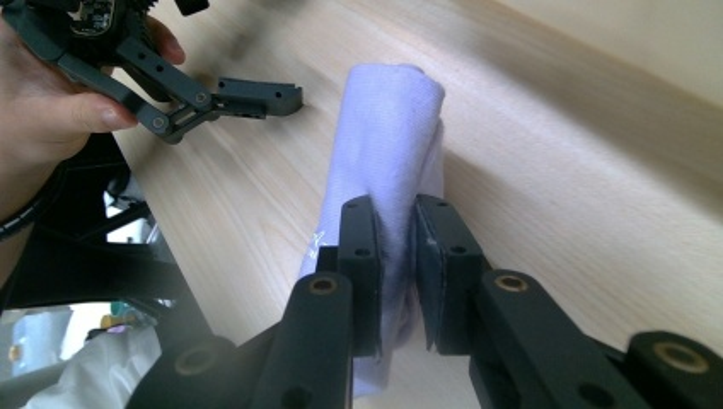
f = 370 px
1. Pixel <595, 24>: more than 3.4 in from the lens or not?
yes
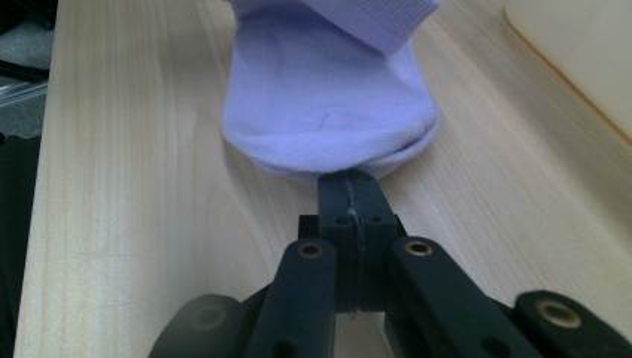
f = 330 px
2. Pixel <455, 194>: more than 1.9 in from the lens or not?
yes
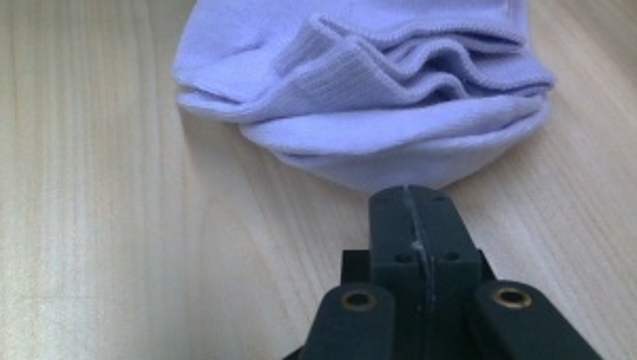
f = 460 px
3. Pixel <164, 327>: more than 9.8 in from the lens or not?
no
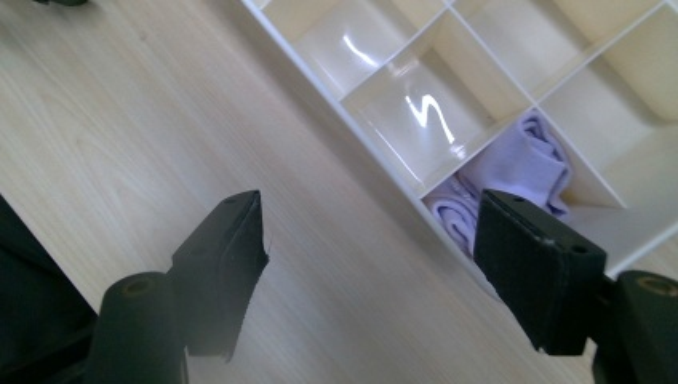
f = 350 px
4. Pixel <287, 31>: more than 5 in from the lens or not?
yes
